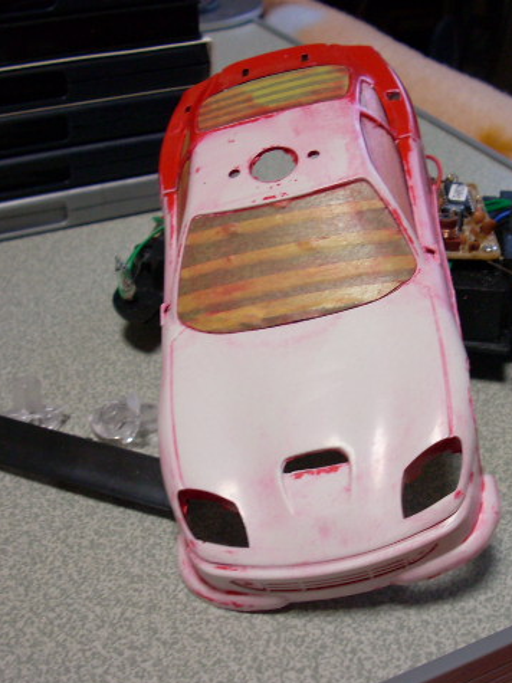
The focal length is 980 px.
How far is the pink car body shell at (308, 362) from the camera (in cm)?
23.6
